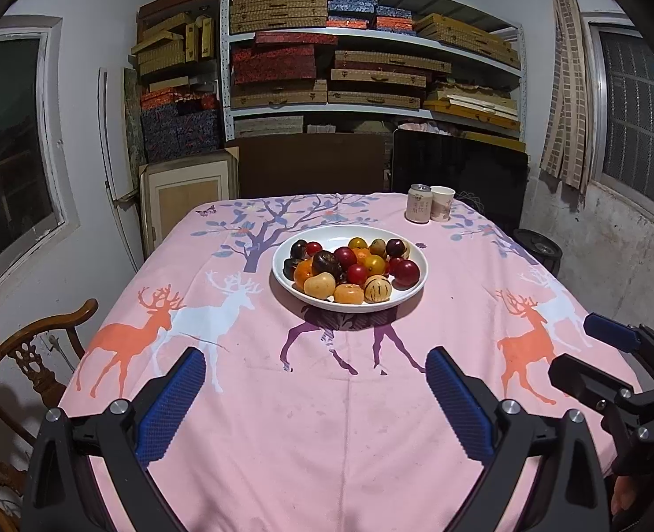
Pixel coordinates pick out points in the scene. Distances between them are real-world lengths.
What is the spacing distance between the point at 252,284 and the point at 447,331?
31.3 centimetres

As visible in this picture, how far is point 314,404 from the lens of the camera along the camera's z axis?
258 millimetres

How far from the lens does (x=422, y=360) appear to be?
307 mm

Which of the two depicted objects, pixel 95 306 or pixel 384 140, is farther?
pixel 384 140

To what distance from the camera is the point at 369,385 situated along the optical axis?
0.28 meters

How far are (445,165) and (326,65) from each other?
0.89m

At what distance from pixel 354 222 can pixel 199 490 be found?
1.998ft

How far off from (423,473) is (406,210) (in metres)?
0.62

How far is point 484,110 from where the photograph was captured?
1.26 m

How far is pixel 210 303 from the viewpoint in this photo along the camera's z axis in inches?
14.94

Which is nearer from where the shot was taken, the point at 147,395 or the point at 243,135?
the point at 147,395

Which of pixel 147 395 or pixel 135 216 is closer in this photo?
pixel 147 395

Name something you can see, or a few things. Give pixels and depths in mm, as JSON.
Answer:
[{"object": "paper cup", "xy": [443, 203], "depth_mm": 653}, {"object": "drink can", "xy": [419, 203], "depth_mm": 642}, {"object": "pink deer-print tablecloth", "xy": [318, 425], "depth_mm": 235}, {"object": "white plate", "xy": [415, 249], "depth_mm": 471}]

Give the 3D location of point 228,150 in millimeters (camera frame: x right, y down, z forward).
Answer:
(-535, -644, 1338)

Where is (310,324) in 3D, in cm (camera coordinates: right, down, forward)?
(-2.3, 7.9, 36.3)

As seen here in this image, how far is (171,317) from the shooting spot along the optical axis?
0.35 m

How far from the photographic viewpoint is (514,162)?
137.4 cm

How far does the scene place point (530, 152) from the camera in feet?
4.42
